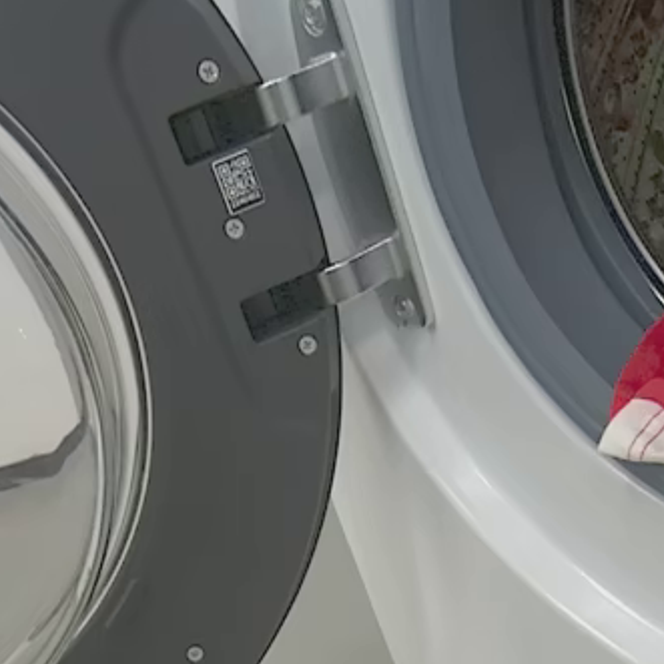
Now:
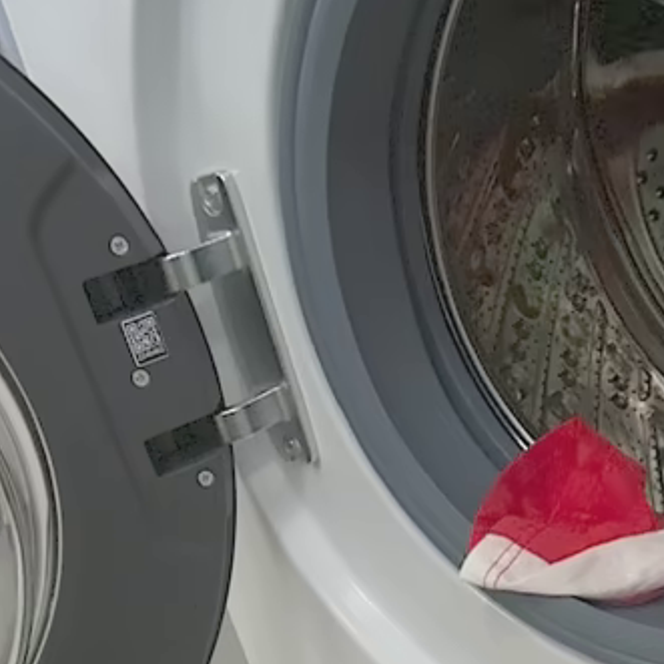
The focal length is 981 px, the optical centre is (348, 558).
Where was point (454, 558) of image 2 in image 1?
[590, 429]
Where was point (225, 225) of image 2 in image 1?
[330, 46]
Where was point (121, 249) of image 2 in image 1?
[210, 76]
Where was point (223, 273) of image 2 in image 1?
[327, 103]
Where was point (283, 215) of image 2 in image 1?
[398, 34]
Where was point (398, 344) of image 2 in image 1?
[526, 183]
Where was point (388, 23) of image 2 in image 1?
out of view
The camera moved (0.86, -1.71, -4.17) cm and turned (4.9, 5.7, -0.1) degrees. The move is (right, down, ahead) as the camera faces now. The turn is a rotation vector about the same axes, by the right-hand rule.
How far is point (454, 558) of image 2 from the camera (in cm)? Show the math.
Same point in image 1: (590, 429)
Lens distortion: small
With the camera's turn undone = (590, 429) rotated by (-4.9, -5.7, 0.1) degrees = (487, 516)
Disparity in y = 516 − 558 = -42 px
Pixels from centre = 516 − 558 = -42 px
Depth = (focal length × move down − pixels from centre × move ahead) ÷ disparity = (981 × (-1.71) − (-42) × (-4.17)) ÷ (-42) = (-1677.51 − 175.14) ÷ (-42) = -1852.65 ÷ (-42) = 44.1 cm
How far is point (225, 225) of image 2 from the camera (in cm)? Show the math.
Same point in image 1: (330, 46)
Lens distortion: too large to triangulate
Depth ≈ 43.3 cm
